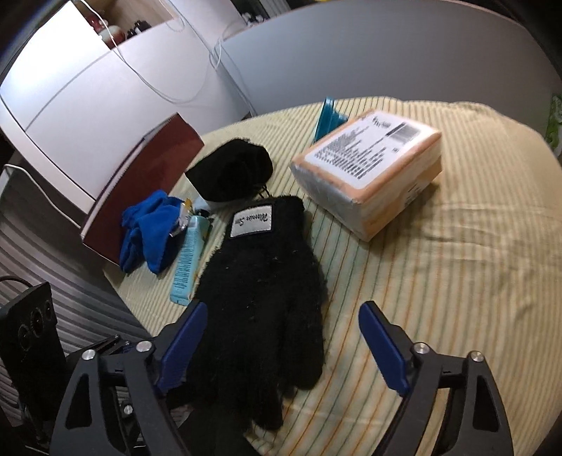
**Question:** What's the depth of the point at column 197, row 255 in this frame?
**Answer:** Roughly 22.3 centimetres

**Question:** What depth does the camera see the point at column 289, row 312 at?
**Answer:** Roughly 13.6 centimetres

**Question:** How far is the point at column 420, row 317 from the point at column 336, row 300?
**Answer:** Roughly 6.0 centimetres

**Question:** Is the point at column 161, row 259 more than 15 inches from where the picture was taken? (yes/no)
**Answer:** No

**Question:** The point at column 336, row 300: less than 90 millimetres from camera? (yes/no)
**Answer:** No

